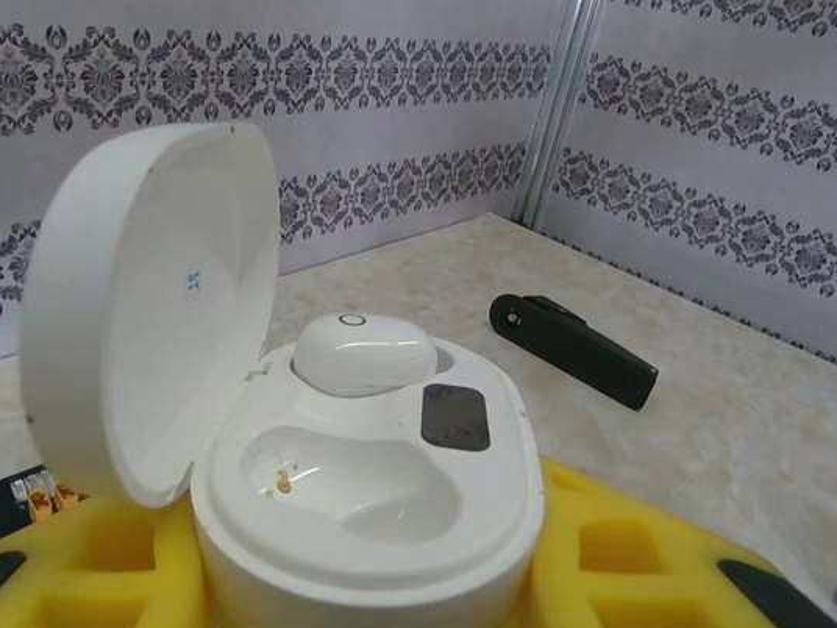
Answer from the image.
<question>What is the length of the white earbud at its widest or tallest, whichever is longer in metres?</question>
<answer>Approx. 0.020 meters</answer>
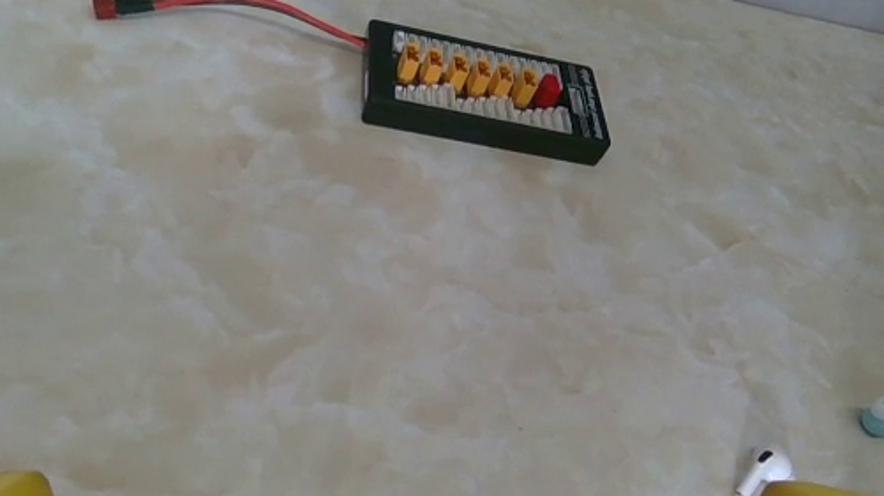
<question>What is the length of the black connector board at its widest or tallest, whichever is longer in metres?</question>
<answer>Approx. 0.142 meters</answer>
